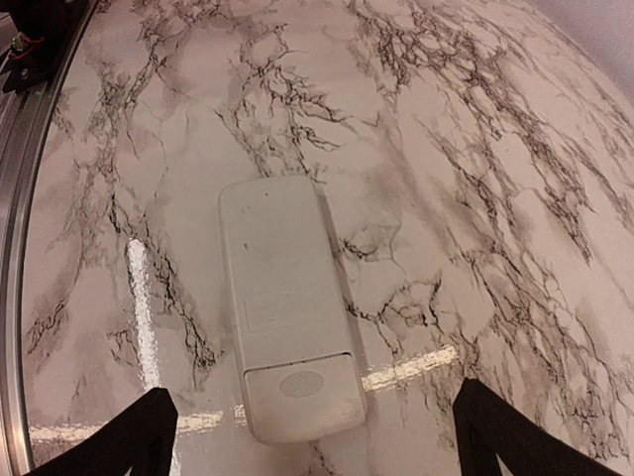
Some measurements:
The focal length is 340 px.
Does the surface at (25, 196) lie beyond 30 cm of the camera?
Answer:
no
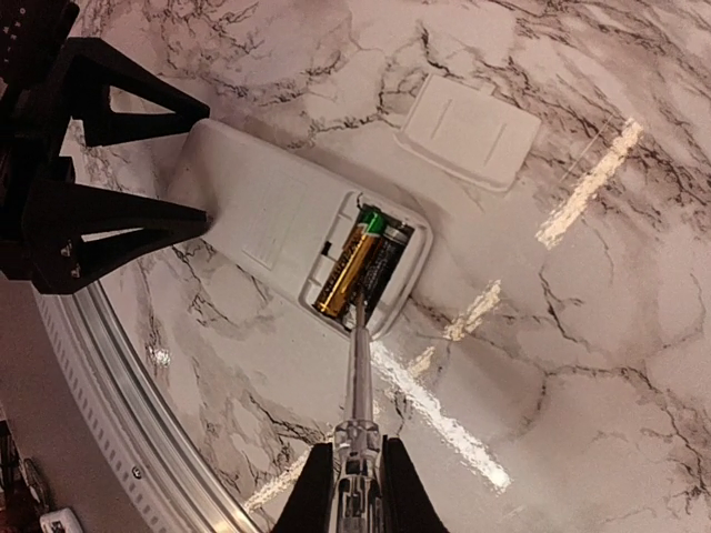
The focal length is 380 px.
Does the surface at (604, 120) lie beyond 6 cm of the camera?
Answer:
yes
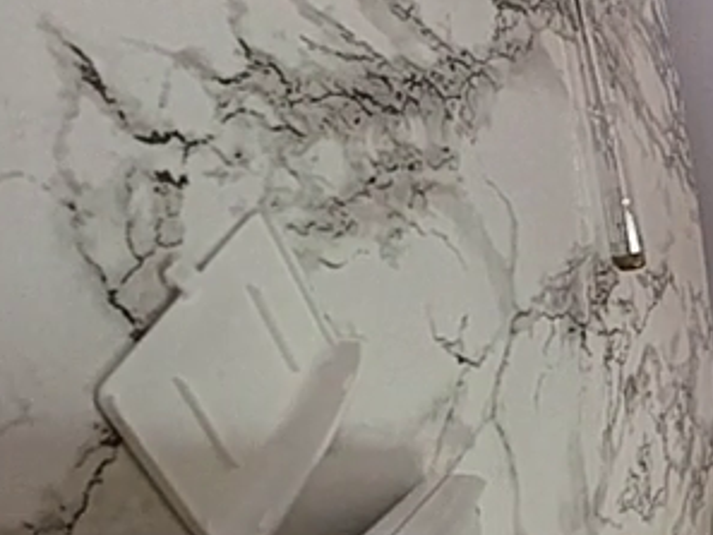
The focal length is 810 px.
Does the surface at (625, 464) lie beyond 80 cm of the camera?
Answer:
no
